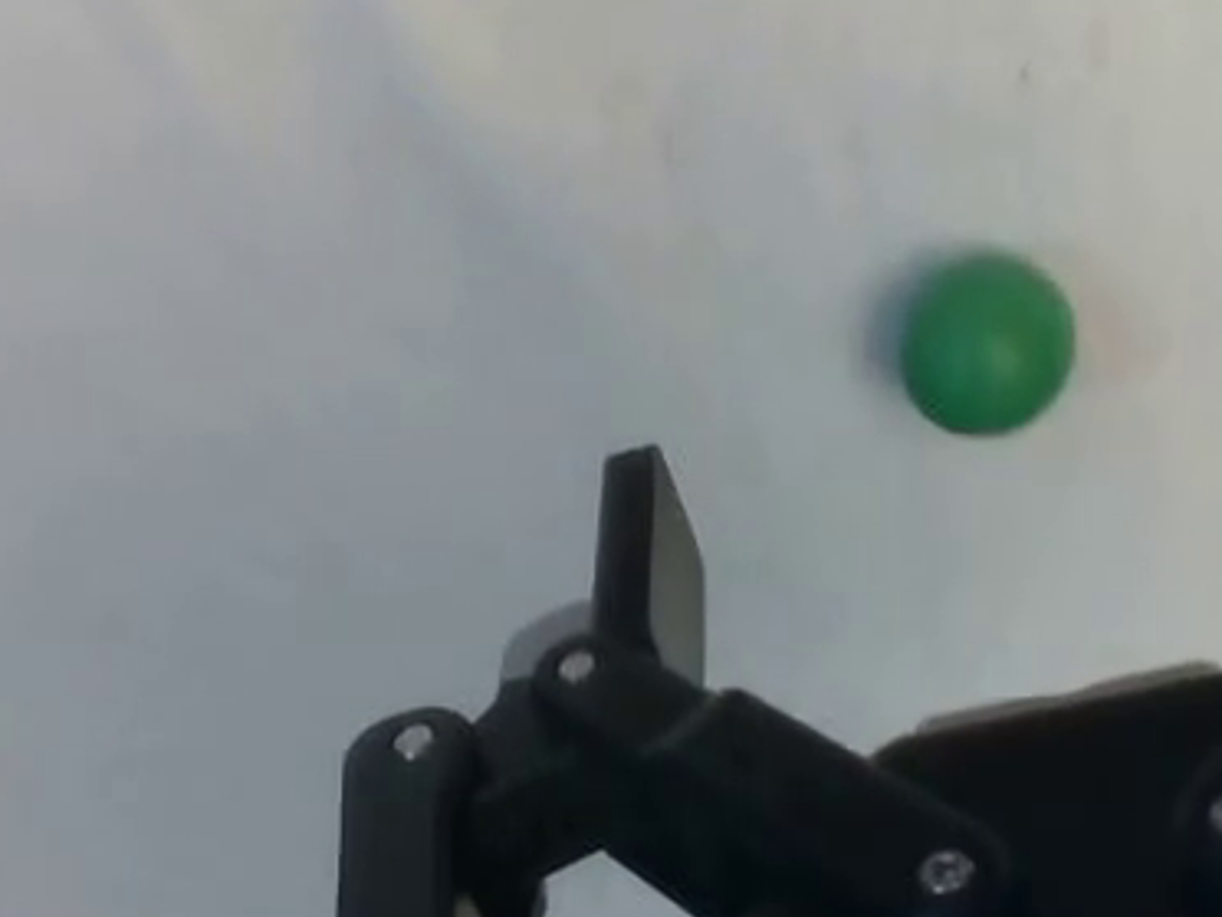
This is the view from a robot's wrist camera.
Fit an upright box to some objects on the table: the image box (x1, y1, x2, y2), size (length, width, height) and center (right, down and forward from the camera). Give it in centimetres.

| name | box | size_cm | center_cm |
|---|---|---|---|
| green ball | [900, 253, 1074, 434] | [3.7, 3.3, 4.2] | [8.7, -3.4, 46.7] |

